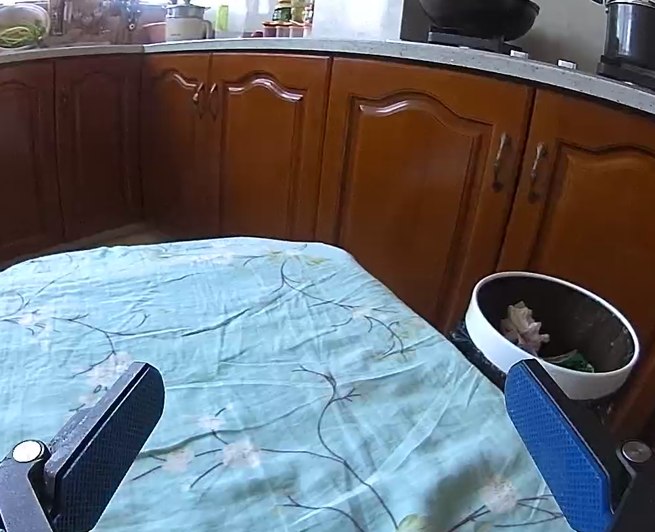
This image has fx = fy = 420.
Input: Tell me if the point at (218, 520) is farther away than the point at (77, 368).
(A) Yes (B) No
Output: (B) No
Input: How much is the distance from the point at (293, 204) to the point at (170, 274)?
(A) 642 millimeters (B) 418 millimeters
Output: (A) 642 millimeters
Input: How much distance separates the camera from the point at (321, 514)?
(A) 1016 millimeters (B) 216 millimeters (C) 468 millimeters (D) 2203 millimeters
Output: (B) 216 millimeters
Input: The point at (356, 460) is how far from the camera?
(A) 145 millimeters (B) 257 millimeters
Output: (B) 257 millimeters
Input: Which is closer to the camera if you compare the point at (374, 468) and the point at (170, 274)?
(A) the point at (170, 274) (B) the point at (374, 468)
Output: (B) the point at (374, 468)
